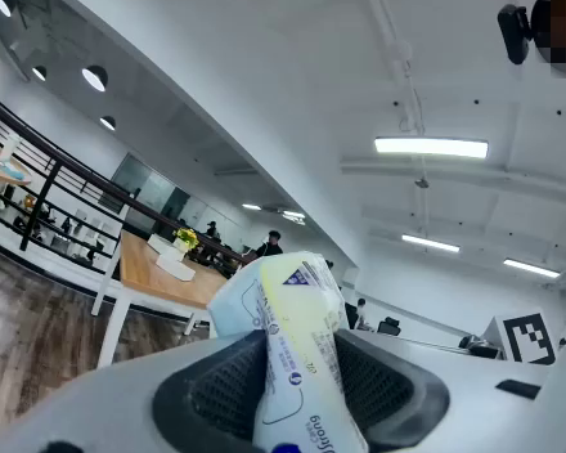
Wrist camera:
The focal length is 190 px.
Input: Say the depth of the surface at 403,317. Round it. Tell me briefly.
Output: Somewhere near 4.1 m.
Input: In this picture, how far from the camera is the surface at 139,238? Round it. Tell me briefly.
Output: 1.4 m from the camera.
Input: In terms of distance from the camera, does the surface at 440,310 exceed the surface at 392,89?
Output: Yes.
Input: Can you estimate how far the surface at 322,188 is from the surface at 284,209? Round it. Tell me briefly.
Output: Somewhere around 3.0 m.
